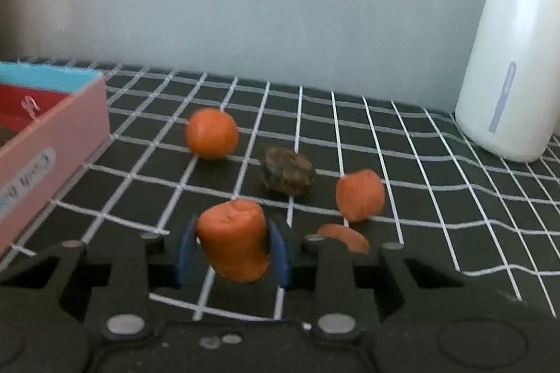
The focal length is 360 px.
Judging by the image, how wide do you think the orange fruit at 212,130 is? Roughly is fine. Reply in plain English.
The breadth of the orange fruit at 212,130 is about 39 millimeters.
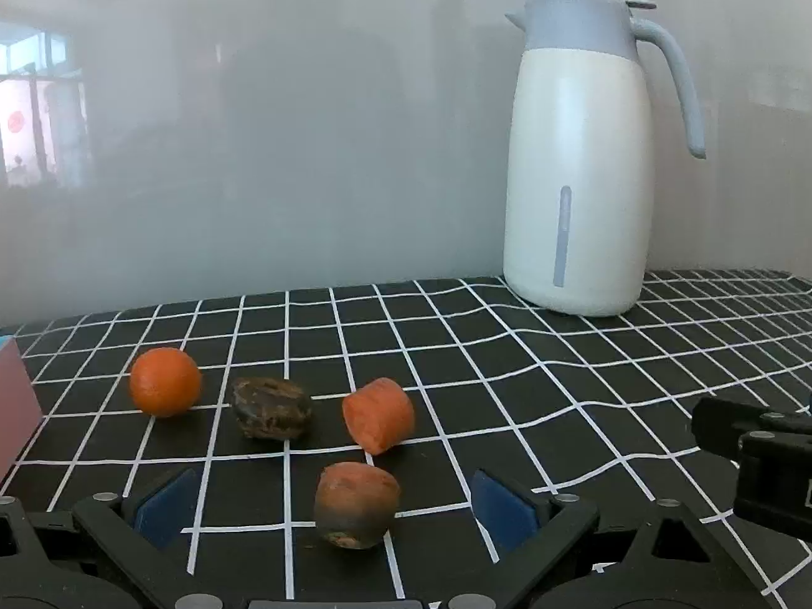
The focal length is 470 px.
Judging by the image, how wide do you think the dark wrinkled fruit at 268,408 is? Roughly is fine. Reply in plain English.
The breadth of the dark wrinkled fruit at 268,408 is about 38 millimeters.
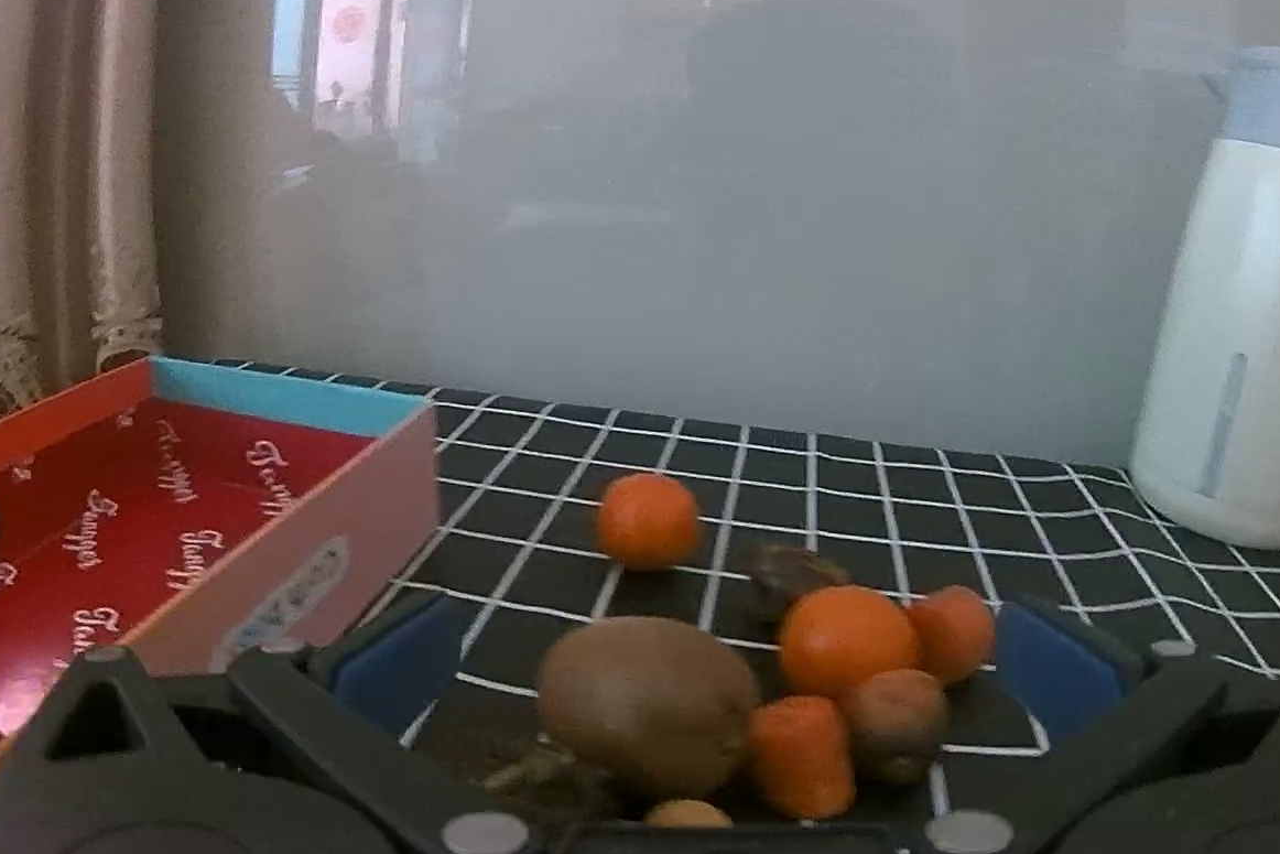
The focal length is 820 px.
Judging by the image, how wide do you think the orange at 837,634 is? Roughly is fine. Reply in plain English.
The breadth of the orange at 837,634 is about 39 millimeters.
